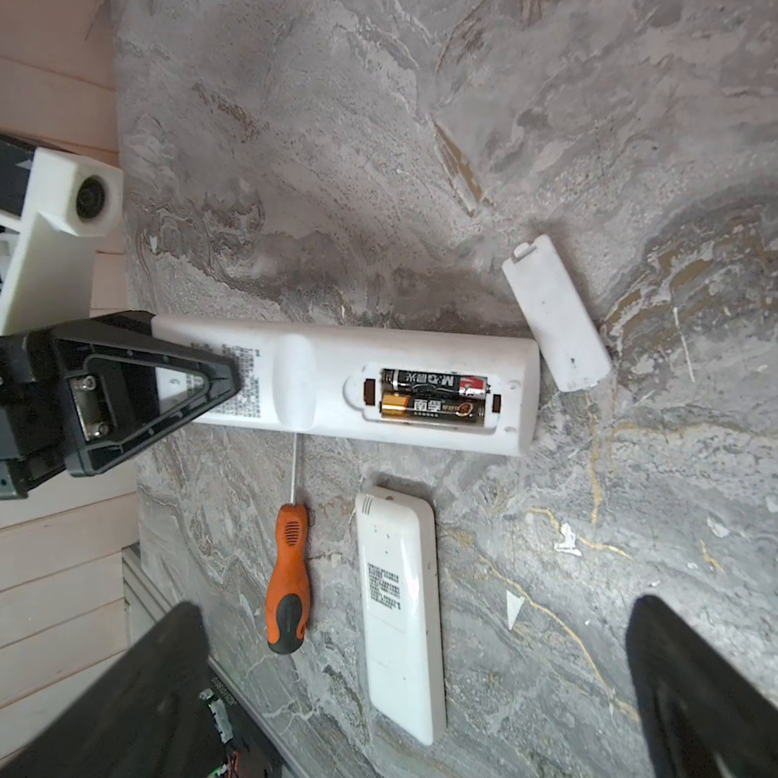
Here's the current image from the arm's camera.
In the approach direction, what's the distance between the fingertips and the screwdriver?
0.172 metres
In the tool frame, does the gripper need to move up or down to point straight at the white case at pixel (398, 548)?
down
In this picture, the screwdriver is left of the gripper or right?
left
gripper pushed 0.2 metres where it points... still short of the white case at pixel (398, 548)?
no
